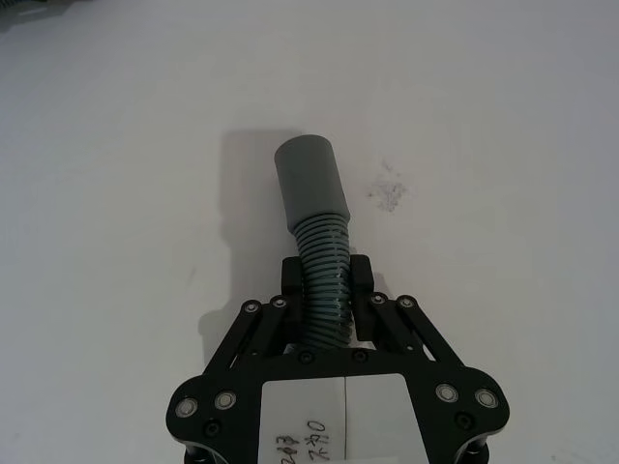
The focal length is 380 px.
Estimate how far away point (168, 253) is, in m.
0.185
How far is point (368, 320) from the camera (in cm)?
15.1
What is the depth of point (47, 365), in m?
0.169
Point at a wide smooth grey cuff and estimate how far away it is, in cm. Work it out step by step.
Position in the image: (309, 178)
Edge pixels: (280, 187), (338, 173)
Span in pixels = sqrt((338 - 280)^2 + (187 - 173)^2) = 60 px
Real span: about 2.8 cm
Distance from the camera = focal length * real span / span in pixels = 380 * 2.8 / 60 = 17.7 cm
